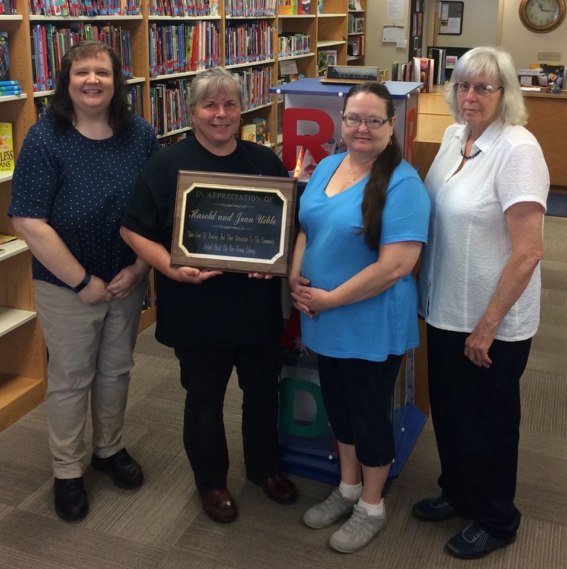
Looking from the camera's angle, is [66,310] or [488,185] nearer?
[488,185]

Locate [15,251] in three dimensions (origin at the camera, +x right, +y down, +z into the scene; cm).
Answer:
(-115, -14, 296)

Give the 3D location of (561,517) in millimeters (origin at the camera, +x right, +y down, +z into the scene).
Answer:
(1001, 841, 2492)

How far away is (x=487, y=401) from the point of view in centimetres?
212

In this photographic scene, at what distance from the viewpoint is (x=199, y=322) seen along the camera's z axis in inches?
86.0

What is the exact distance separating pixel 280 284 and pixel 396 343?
47cm

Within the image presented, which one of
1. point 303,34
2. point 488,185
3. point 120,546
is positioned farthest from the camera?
point 303,34

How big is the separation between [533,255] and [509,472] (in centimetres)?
74

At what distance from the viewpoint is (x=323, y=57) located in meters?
6.80

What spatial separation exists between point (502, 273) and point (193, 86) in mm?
1060

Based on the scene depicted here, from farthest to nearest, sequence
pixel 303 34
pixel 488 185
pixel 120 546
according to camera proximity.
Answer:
pixel 303 34
pixel 120 546
pixel 488 185

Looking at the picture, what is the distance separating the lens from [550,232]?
5930mm

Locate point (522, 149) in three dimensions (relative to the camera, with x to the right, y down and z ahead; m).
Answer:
(0.64, -0.36, 1.85)

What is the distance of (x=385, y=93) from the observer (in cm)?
199

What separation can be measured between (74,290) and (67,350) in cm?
22

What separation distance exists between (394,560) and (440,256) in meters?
1.01

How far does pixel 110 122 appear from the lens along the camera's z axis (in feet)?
7.41

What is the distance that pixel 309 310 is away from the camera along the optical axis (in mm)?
2121

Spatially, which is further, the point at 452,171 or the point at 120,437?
the point at 120,437

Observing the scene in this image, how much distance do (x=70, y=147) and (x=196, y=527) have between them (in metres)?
1.35

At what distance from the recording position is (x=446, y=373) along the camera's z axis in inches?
85.7

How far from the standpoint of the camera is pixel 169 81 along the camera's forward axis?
4.30 meters
